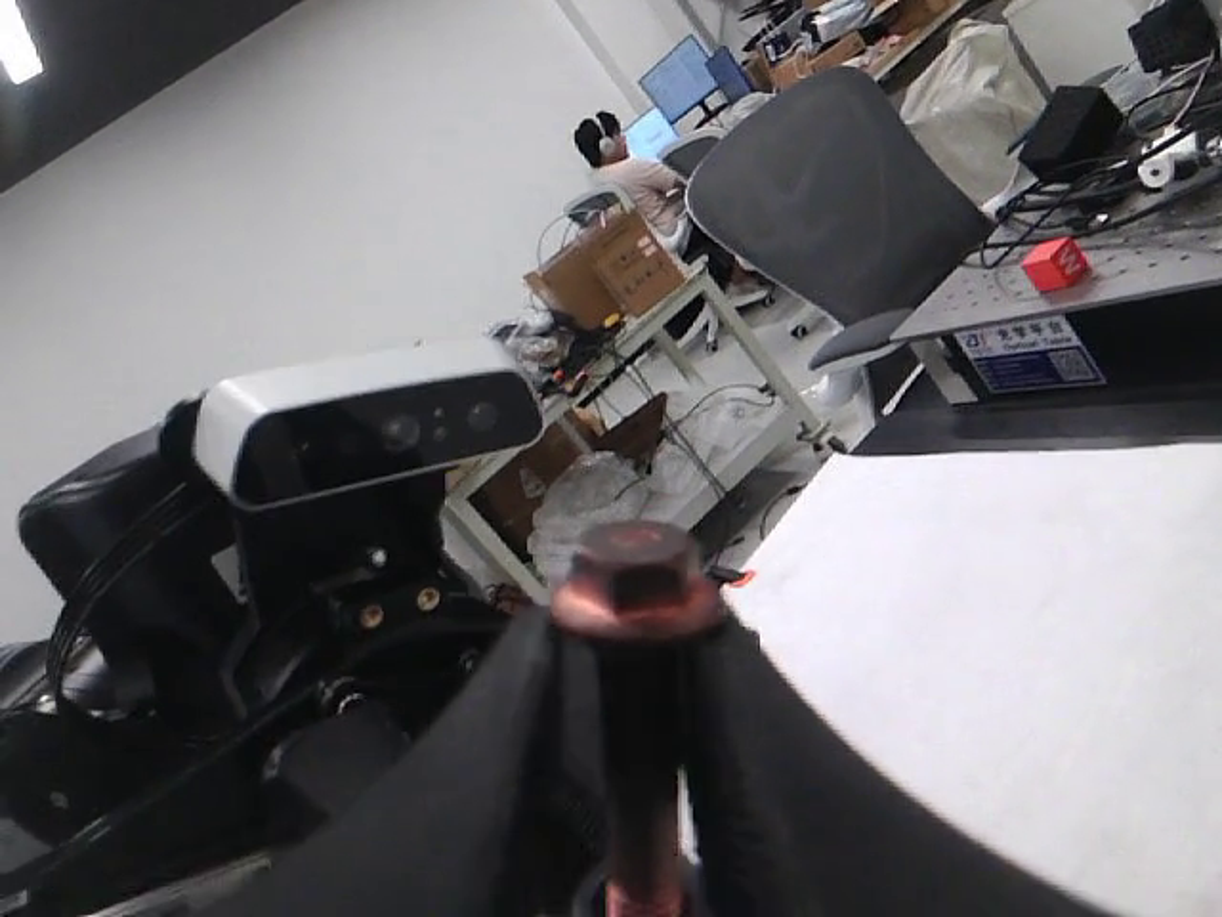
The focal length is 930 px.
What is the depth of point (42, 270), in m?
3.51
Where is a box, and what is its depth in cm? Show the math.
Pixel: (634, 266)
Endpoints: (606, 229), (659, 298)
Size in the image = sqrt((659 - 606)^2 + (298 - 229)^2) = 87 px
Physical size ≈ 23.1 cm
Distance = focal length * physical size / size in the image = 930 * 23.1 / 87 = 246.9 cm
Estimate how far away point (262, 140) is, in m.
3.76
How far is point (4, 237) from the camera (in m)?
3.48
